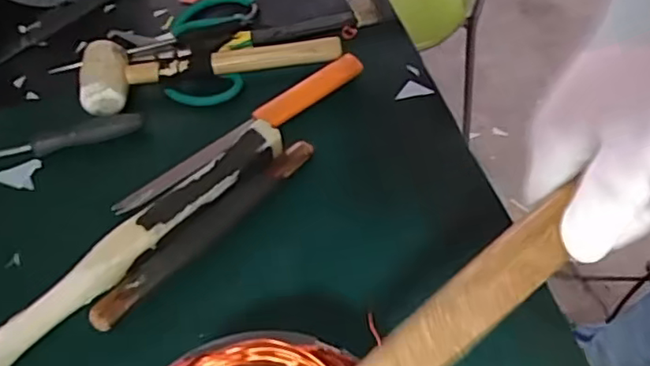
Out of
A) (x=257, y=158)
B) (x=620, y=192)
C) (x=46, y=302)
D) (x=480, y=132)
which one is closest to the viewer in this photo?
(x=620, y=192)

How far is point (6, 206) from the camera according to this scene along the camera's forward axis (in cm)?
55.4

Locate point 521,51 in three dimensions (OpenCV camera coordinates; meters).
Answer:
(0.583, -0.389, 1.800)

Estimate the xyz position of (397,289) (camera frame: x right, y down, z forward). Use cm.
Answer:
(5.8, 8.4, 48.3)

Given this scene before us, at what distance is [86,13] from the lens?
0.713 meters

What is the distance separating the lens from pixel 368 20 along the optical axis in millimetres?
678

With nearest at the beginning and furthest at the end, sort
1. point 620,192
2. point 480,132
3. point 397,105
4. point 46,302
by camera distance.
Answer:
point 620,192, point 46,302, point 397,105, point 480,132

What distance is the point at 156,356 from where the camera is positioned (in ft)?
1.533

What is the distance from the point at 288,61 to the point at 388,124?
0.123m

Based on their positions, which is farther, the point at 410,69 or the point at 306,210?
the point at 410,69

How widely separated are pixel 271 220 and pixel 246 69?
0.185 meters

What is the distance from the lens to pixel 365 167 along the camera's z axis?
55.4 cm

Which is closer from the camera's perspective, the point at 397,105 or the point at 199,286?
the point at 199,286

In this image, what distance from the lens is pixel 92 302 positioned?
1.586ft

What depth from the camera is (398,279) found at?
48.6cm

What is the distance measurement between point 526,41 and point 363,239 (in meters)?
1.489

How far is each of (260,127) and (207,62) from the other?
12.0 centimetres

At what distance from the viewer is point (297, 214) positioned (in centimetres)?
51.5

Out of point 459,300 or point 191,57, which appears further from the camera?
point 191,57

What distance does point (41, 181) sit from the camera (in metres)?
0.571

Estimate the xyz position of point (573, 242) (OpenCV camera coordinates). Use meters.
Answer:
(0.099, 0.024, 0.243)

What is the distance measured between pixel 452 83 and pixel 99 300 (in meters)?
1.531

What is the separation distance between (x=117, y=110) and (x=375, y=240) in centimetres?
28.4
